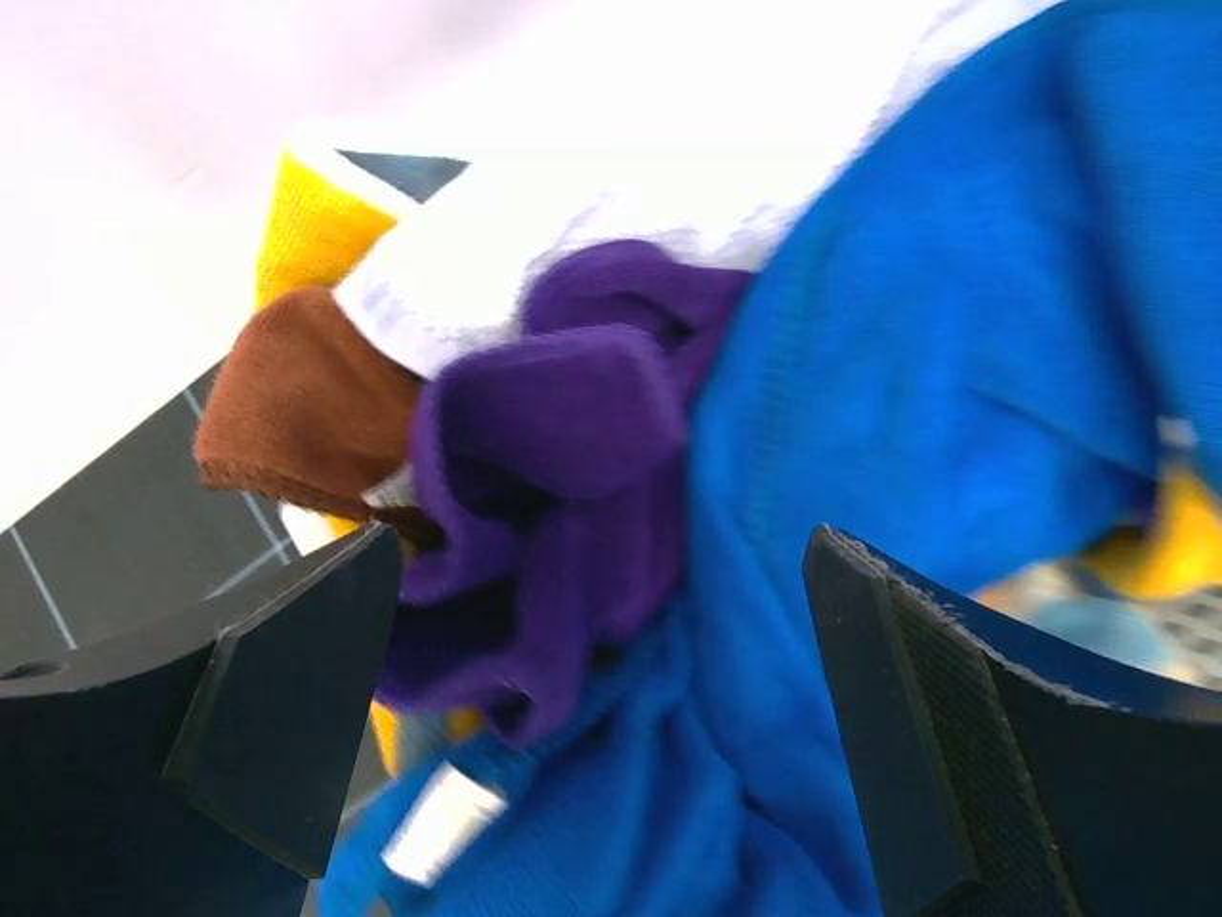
Prompt: Tell me how long the small white label near (x=451, y=812) is, end to end. Give it in centimetres.
Response: 2.4 centimeters

Prompt: Give me the width of the small white label near (x=451, y=812), please. Give it in centimetres.
Response: 1.5 centimeters

Prompt: how far the blue towel near (x=961, y=348) from the small white label near (x=451, y=812)
Give it in centimetres.
Response: 16.9 centimeters

Prompt: The purple towel near (x=548, y=438) is how far from the camera? Give it in centimetres.
Response: 17.3 centimeters

